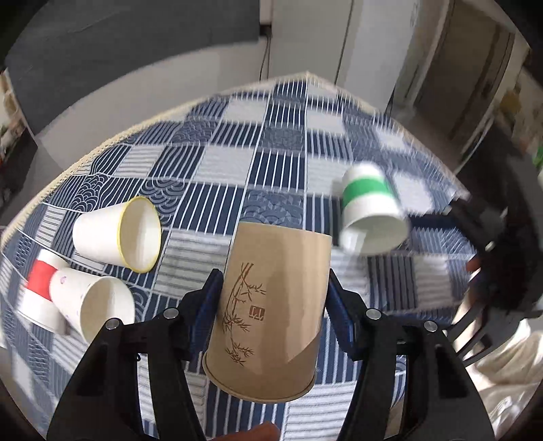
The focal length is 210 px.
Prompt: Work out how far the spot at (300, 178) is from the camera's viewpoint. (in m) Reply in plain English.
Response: Roughly 0.277 metres.

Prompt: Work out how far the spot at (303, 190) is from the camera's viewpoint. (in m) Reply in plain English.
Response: Roughly 0.267 metres.

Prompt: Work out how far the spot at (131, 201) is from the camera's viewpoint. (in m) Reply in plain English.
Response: Roughly 0.156 metres.

